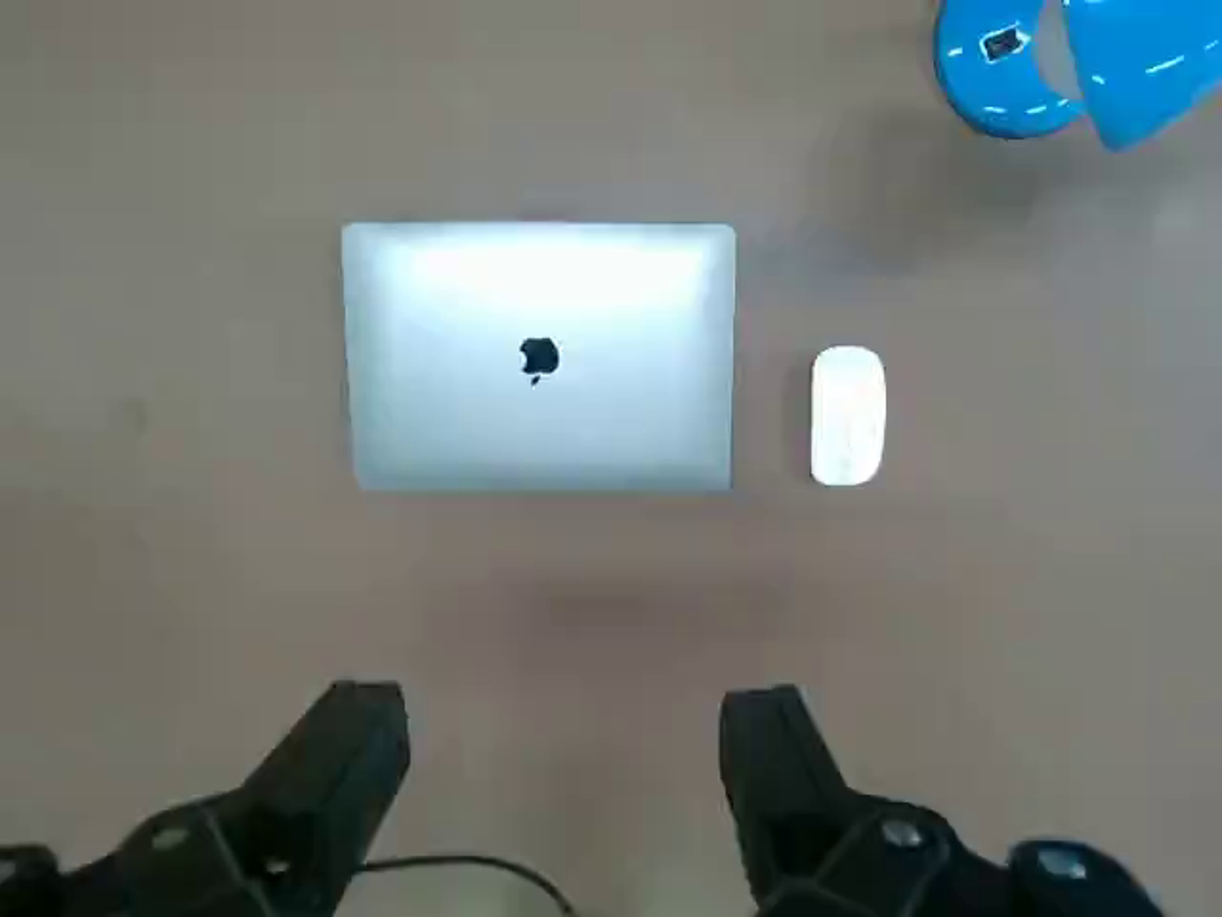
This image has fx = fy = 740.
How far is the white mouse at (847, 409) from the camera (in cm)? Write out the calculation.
True span ≈ 11.2 cm
Edges: (847, 346), (847, 486)
Span in the image = 486 - 346 = 140 px
Distance from the camera = focal length * true span / span in the image = 740 * 11.2 / 140 = 59.2 cm
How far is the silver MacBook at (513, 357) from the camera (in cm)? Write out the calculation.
True span ≈ 30.2 cm
Edges: (348, 357), (732, 357)
Span in the image = 732 - 348 = 384 px
Distance from the camera = focal length * true span / span in the image = 740 * 30.2 / 384 = 58.2 cm
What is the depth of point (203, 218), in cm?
56.7
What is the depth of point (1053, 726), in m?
0.65
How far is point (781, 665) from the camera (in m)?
0.63
